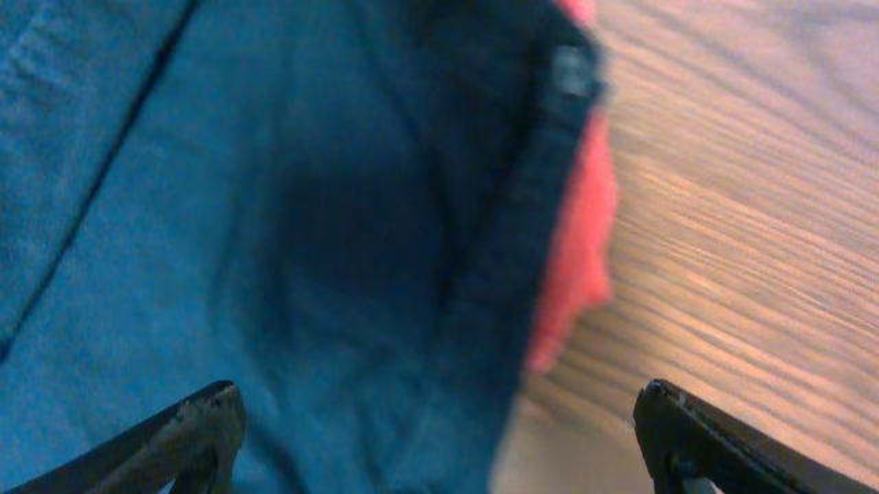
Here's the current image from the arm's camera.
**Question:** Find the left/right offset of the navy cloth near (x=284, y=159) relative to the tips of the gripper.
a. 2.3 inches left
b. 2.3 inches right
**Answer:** a

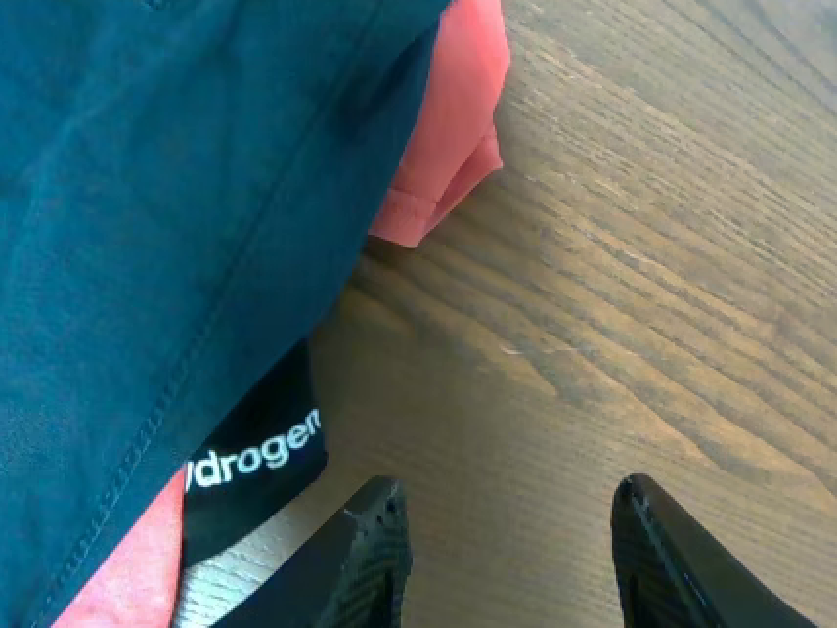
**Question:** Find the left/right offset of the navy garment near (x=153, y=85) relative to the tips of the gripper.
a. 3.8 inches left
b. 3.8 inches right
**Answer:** a

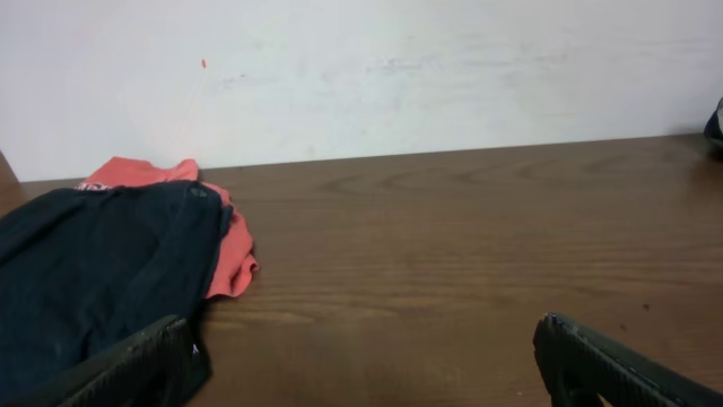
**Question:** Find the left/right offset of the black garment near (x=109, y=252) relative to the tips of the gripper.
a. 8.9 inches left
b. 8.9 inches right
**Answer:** a

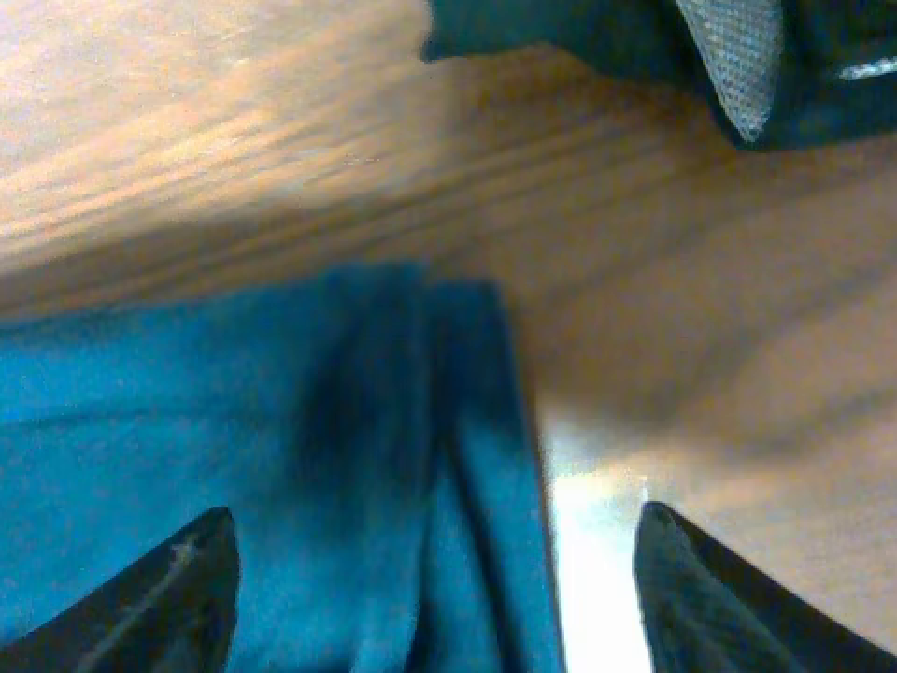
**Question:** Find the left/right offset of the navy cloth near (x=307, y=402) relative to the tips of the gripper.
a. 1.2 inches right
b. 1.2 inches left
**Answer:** b

